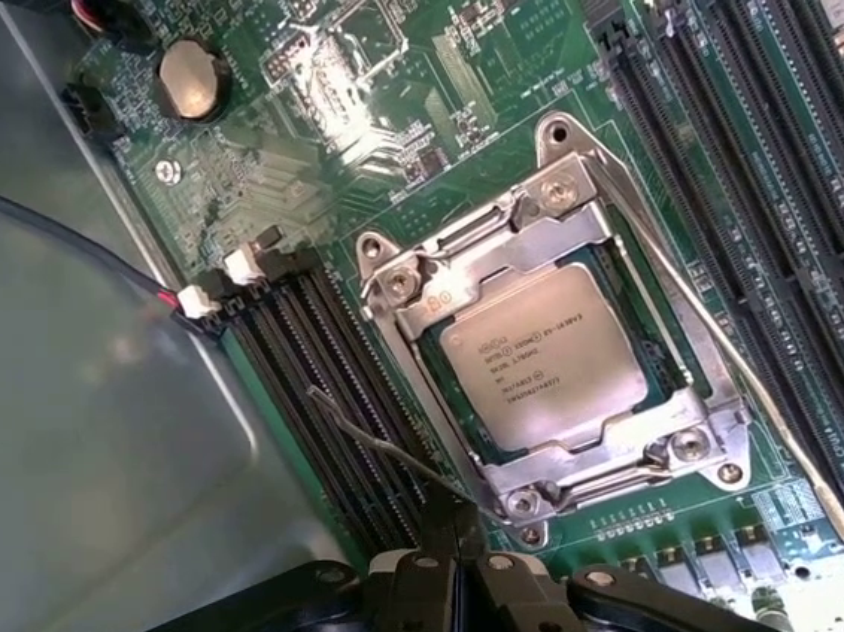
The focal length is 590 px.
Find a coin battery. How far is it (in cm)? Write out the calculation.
Position in the image: (190, 78)
Opposite edges: (161, 58), (223, 105)
Apparent size = √((223 − 161)² + (105 − 58)²) = 78 px
Real size ≈ 2.2 cm
Distance from the camera = focal length × real size ÷ apparent size = 590 × 2.2 ÷ 78 = 16.6 cm
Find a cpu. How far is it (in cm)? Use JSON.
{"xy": [555, 364], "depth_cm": 14.8}
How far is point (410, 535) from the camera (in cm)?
18.6
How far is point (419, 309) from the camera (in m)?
0.157
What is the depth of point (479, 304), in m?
0.152
